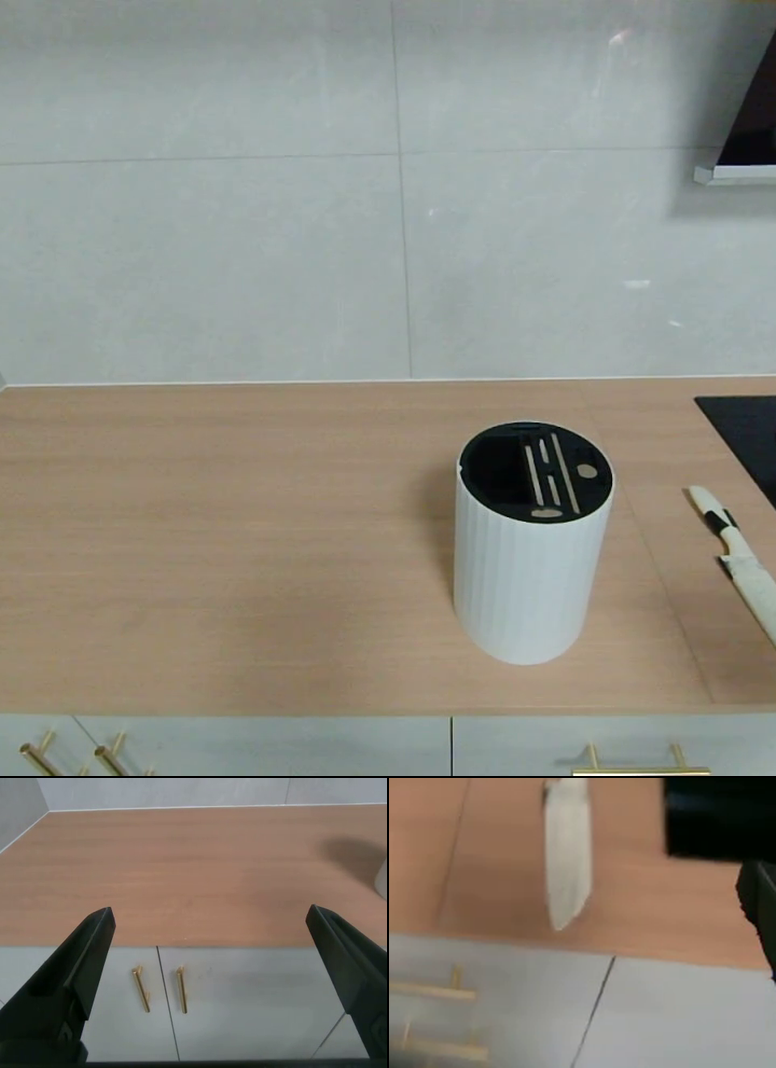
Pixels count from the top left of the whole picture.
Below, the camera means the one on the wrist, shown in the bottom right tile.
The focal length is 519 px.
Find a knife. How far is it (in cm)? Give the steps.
Position in the image: (569, 839)
Endpoints: (545, 815), (591, 815)
Span in pixels = 591 − 545 = 46 px
Physical span ≈ 4.3 cm
Depth = focal length × physical span ÷ span in pixels = 519 × 4.3 ÷ 46 = 48.5 cm
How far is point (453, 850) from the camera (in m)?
0.48
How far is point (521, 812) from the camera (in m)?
0.50
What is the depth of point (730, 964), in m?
0.43
